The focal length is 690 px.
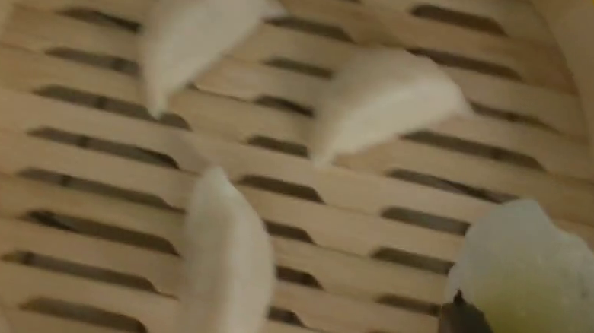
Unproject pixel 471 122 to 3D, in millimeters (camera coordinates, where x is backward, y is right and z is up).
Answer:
(-244, 61, 16)

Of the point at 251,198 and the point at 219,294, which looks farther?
the point at 251,198

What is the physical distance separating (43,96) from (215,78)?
0.059 metres

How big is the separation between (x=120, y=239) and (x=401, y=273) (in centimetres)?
9.6

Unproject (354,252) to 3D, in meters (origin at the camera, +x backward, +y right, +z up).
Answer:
(-0.236, 0.020, -0.030)

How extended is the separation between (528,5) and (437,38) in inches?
1.24

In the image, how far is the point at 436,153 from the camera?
0.243 meters

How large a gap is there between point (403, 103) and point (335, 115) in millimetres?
24

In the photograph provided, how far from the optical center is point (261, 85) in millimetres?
243

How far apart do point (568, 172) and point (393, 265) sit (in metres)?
0.067

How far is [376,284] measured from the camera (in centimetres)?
23.2

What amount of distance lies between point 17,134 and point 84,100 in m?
0.025

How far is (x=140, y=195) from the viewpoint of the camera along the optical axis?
23.8 cm

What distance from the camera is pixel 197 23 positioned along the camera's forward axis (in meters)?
0.238

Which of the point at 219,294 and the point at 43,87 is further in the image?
the point at 43,87

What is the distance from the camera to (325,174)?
0.787ft

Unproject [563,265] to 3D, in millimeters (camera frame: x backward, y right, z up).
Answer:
(-121, 46, -17)

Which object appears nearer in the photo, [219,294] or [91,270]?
[219,294]

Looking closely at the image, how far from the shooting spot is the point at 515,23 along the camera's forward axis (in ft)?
0.789

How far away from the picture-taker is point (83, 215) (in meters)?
0.233

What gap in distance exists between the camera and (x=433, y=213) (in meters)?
0.239
